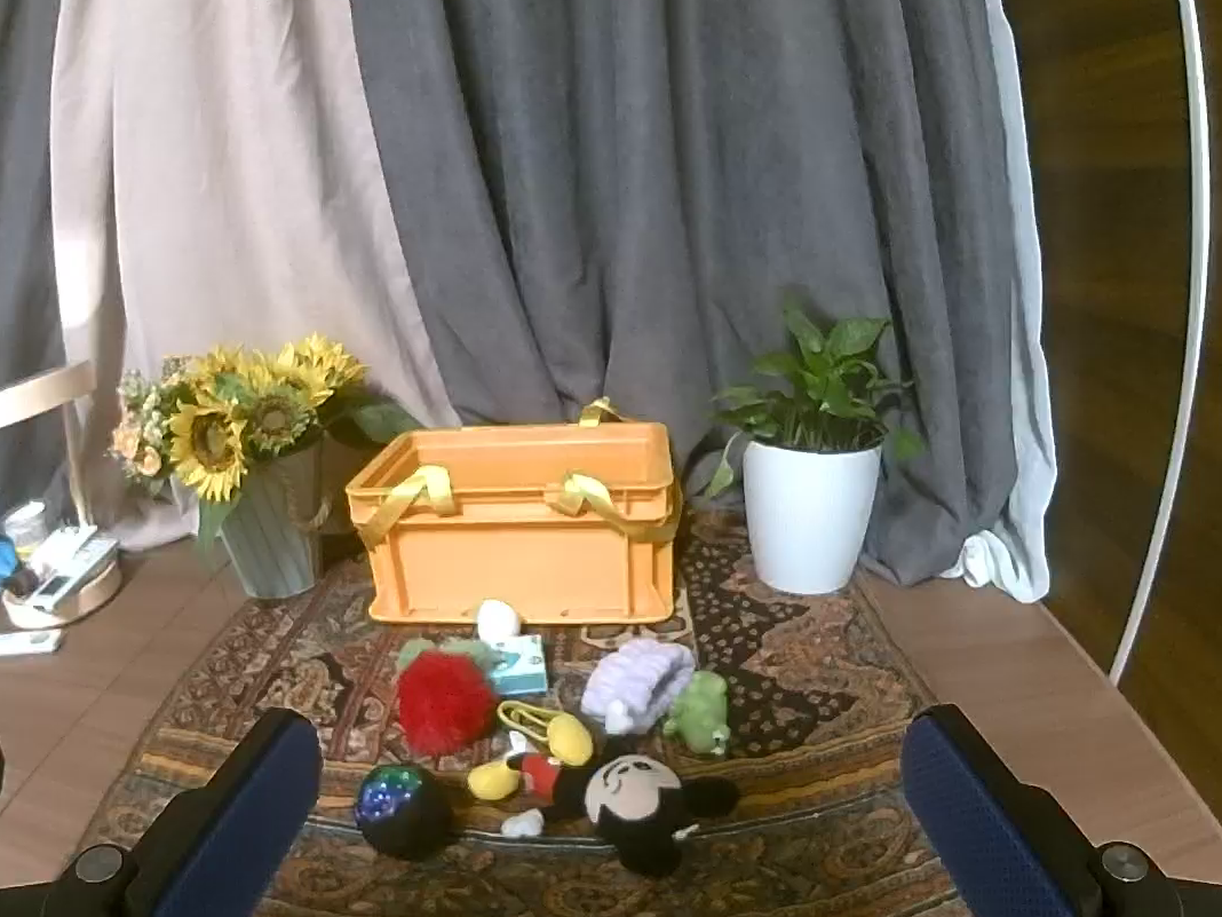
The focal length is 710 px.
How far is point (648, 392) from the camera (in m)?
0.75
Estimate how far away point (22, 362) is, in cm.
73.8
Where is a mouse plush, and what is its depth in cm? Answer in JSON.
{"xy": [625, 800], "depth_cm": 38.3}
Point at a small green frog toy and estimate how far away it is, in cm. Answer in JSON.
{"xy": [699, 711], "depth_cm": 47.0}
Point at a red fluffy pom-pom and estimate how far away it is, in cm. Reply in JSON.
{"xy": [444, 697], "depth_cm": 47.5}
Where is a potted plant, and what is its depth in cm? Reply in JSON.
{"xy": [814, 497], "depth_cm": 62.9}
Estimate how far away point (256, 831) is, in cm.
8.1
